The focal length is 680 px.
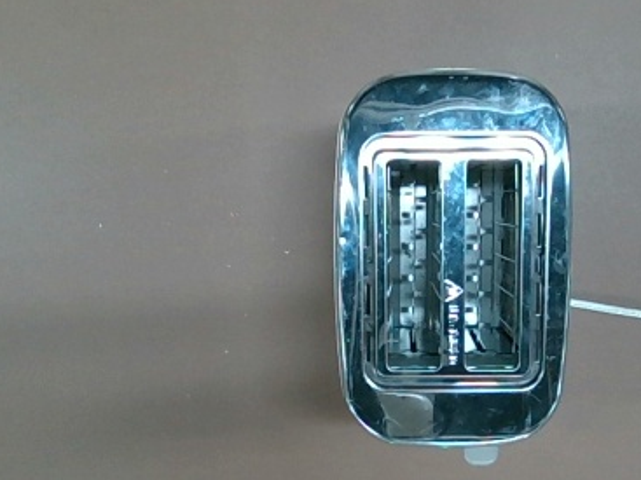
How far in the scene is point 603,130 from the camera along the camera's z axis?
1.938 ft

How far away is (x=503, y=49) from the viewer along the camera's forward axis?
0.599 metres

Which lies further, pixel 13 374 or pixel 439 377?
pixel 13 374

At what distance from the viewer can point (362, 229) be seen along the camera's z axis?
0.442 m

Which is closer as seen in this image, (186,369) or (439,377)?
(439,377)

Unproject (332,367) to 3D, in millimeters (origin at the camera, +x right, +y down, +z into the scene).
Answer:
(12, 120, 632)

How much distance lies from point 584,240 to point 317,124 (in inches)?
10.43

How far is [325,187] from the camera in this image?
625 mm

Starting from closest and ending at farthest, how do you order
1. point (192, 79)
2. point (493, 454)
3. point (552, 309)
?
point (552, 309)
point (493, 454)
point (192, 79)

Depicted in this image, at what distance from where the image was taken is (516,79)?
42.8 centimetres

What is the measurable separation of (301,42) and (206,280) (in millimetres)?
231

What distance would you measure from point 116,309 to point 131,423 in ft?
0.361

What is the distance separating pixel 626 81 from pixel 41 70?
0.525m

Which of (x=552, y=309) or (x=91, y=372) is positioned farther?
(x=91, y=372)

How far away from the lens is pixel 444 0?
1.981ft

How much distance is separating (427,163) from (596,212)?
23.8 cm

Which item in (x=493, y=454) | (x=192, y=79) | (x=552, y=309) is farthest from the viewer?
(x=192, y=79)

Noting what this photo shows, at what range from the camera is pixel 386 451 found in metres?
0.631

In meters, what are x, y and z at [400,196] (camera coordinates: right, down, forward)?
(0.063, -0.033, 0.525)

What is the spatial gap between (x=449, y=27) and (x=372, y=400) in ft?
1.130

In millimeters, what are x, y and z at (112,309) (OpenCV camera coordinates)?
(-191, 66, 652)

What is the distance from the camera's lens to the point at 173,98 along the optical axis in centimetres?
63.7

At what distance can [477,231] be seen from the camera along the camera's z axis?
0.534 meters
